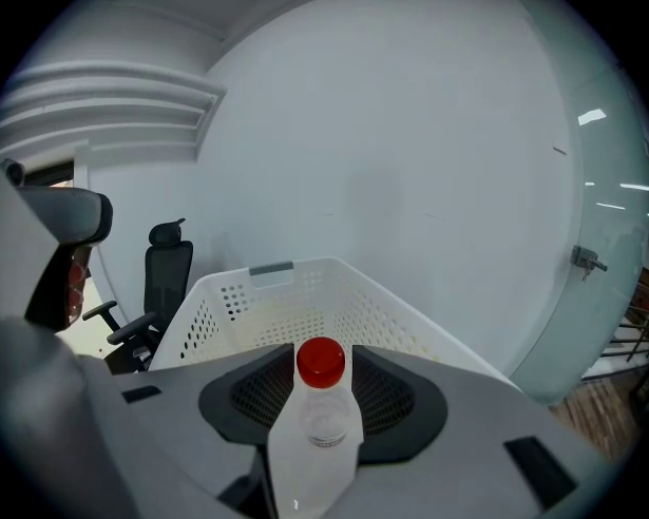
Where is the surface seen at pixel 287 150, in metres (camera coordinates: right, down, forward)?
(-0.184, -0.555, 0.716)

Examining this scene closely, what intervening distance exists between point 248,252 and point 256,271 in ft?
3.009

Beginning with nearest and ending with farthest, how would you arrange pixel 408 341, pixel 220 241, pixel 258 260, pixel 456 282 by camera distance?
pixel 408 341
pixel 456 282
pixel 258 260
pixel 220 241

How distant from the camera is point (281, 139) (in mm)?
709

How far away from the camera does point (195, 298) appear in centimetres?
19.4

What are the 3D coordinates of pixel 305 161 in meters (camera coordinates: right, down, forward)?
(-0.089, -0.466, 0.698)

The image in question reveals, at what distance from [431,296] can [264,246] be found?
968mm

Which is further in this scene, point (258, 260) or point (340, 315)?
point (258, 260)

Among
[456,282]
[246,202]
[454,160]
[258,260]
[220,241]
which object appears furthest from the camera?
[220,241]

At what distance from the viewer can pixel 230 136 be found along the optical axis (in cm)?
83.7

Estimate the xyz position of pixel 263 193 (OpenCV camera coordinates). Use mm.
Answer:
(-354, -386, 863)

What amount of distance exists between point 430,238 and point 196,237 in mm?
1740

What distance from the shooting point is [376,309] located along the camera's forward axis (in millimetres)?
228

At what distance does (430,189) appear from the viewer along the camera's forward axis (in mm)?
521

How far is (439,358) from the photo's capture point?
0.131 m

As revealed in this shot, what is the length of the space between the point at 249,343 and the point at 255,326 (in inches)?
1.82

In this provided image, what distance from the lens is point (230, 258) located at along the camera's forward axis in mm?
1201

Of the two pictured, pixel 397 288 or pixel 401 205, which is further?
pixel 397 288

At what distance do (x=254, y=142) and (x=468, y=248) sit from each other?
1.189 meters

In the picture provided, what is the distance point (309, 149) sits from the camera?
0.669 metres

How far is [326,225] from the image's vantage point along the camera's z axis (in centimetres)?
75.6

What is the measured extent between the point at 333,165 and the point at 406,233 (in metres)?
0.427

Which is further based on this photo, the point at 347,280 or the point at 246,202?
the point at 246,202
